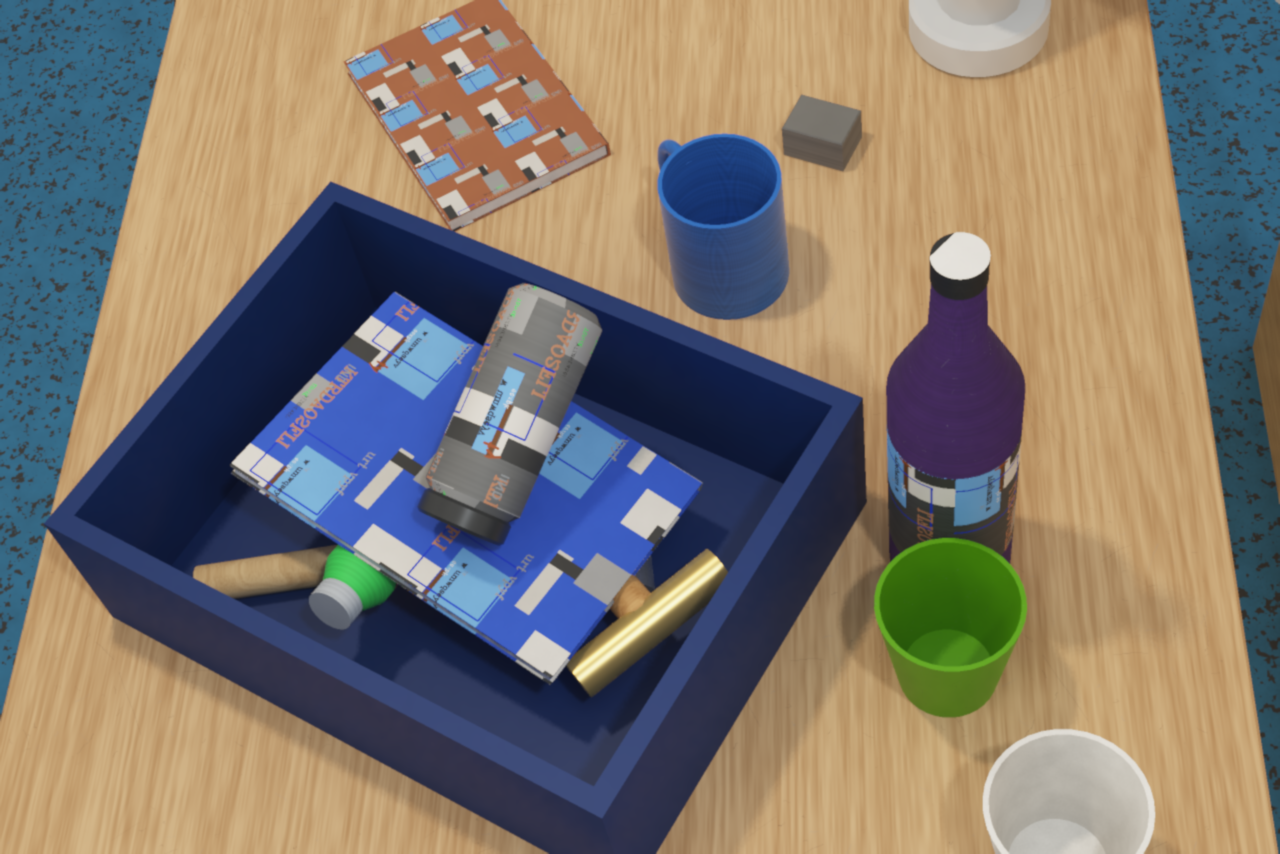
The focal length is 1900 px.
### What is the Euclidean distance between the bottle @ (x=954, y=414) and point (x=141, y=26)?
1.9 m

### the jar @ (x=509, y=412) further from lens than the book @ (x=476, y=111)
No

### What's the distance from my viewpoint to point (x=778, y=177)?
1.3 m

